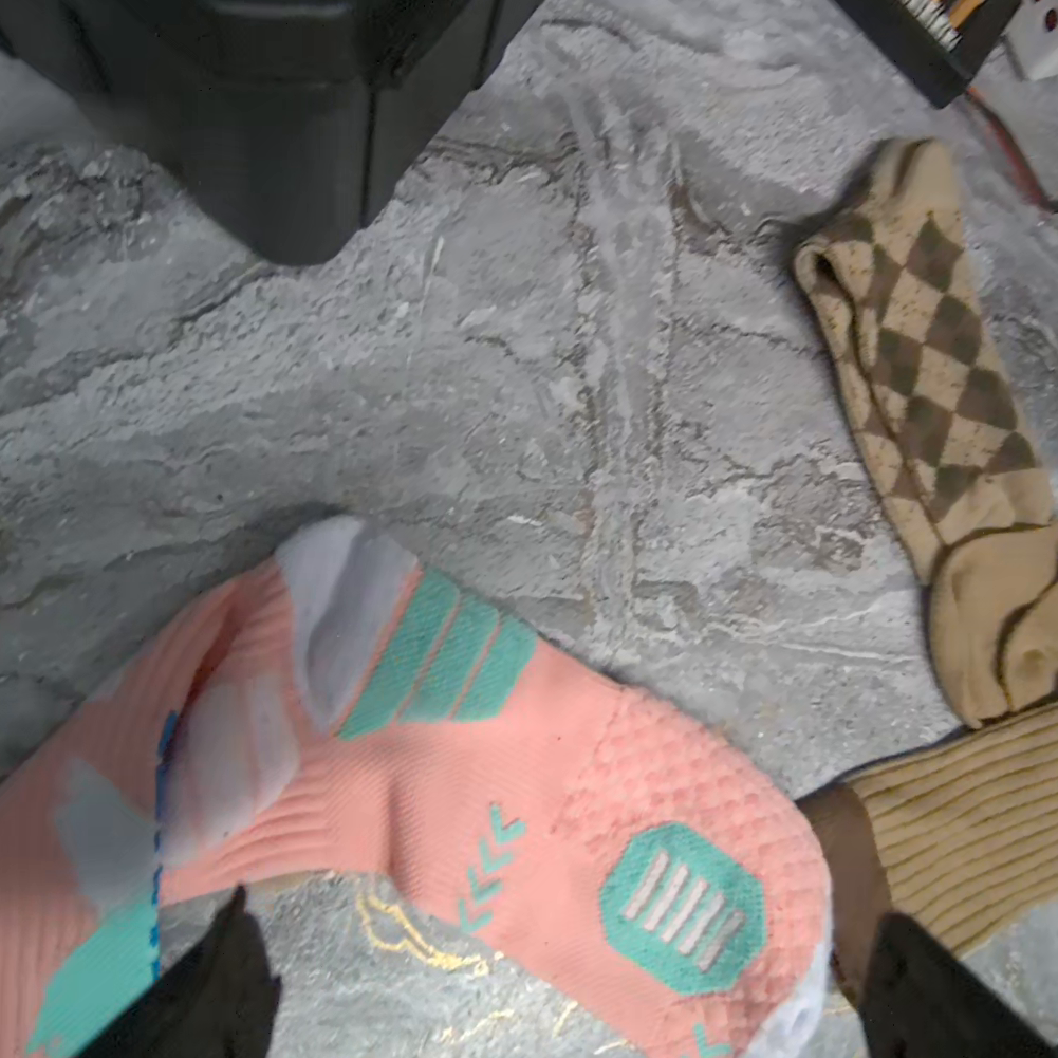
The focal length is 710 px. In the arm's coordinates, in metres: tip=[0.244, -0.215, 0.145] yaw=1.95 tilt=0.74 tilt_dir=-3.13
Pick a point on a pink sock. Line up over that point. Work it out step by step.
Pink sock: pixel (365, 725)
Going straight down, the gripper lands at: (450, 834)
Gap right in the image ≈ -0.024 m
Gap up in the image ≈ 0.028 m
Image right, in the arm's axes = (cos(yaw), sin(yaw)) = (cos(1.95), sin(1.95)) = (-0.370, 0.929)
Image up, in the arm's axes = (-sin(yaw), cos(yaw)) = (-0.929, -0.370)
Move = gap right × image right + gap up × image up = -0.024 × (-0.370, 0.929) + 0.028 × (-0.929, -0.370) = (-0.017, -0.033) m
New position = tip + move = (0.244, -0.215) + (-0.017, -0.033) = (0.227, -0.248) m
Length of the move = √((-0.017)² + (-0.033)²) = 0.037 m
Lined up before moving (within 0.02 m)? 0.037 ≥ 0.02, so no
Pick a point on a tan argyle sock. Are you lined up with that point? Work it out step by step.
Tan argyle sock: pixel (935, 421)
Going straight down, the gripper lands at: (450, 834)
Gap right in the image ≈ 0.192 m
Gap up in the image ≈ 0.140 m
Image right, in the arm's axes = (cos(yaw), sin(yaw)) = (cos(1.95), sin(1.95)) = (-0.370, 0.929)
Image up, in the arm's axes = (-sin(yaw), cos(yaw)) = (-0.929, -0.370)
Move = gap right × image right + gap up × image up = 0.192 × (-0.370, 0.929) + 0.140 × (-0.929, -0.370) = (-0.201, 0.127) m
New position = tip + move = (0.244, -0.215) + (-0.201, 0.127) = (0.043, -0.088) m
Length of the move = √((-0.201)² + 0.127²) = 0.238 m
Lined up (within 0.02 m)? 0.238 ≥ 0.02, so no
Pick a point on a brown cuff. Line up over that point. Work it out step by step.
Brown cuff: pixel (836, 813)
Going straight down, the gripper lands at: (450, 834)
Gap right in the image ≈ 0.138 m
Gap up in the image ≈ -0.001 m
Image right, in the arm's axes = (cos(yaw), sin(yaw)) = (cos(1.95), sin(1.95)) = (-0.370, 0.929)
Image up, in the arm's axes = (-sin(yaw), cos(yaw)) = (-0.929, -0.370)
Move = gap right × image right + gap up × image up = 0.138 × (-0.370, 0.929) + (-0.001) × (-0.929, -0.370) = (-0.050, 0.129) m
New position = tip + move = (0.244, -0.215) + (-0.050, 0.129) = (0.194, -0.086) m
Length of the move = √((-0.050)² + 0.129²) = 0.138 m
Lined up before moving (within 0.02 m)? 0.138 ≥ 0.02, so no
